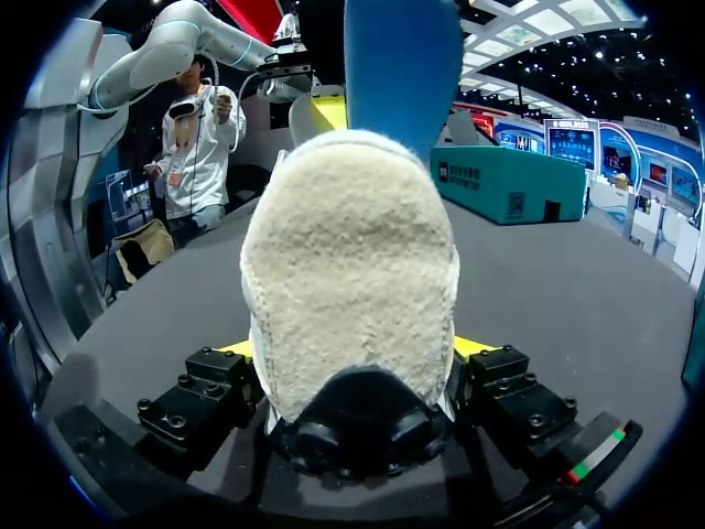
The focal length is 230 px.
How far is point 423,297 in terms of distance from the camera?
0.060m

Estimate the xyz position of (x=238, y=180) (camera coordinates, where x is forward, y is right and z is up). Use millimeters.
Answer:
(2338, -1358, 838)

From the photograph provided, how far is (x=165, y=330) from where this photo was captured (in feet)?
0.519

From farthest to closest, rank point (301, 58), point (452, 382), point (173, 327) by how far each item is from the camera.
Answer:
1. point (173, 327)
2. point (301, 58)
3. point (452, 382)

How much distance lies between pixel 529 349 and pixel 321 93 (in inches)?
8.76

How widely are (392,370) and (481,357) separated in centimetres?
4.1

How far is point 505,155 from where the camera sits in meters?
0.313

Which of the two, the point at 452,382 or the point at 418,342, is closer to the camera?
the point at 418,342

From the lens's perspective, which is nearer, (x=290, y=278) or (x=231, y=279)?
(x=290, y=278)

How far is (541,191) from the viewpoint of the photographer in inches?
13.20

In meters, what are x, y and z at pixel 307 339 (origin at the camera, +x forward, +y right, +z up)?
(0.058, -0.013, -0.023)

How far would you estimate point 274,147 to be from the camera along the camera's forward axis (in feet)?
7.451

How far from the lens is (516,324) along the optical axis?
147mm

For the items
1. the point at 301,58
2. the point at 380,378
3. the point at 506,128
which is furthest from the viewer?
the point at 506,128

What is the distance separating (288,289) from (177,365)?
0.508 feet

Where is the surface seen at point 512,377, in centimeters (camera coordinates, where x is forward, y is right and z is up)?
(6.0, 5.5, -4.4)

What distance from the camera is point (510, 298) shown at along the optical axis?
0.179 m

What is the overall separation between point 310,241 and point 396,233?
0.071 feet

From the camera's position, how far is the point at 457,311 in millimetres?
175

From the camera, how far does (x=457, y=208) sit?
47.7 centimetres

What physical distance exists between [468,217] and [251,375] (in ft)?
1.442

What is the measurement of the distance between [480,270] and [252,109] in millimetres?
2836

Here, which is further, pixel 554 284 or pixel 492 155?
pixel 492 155
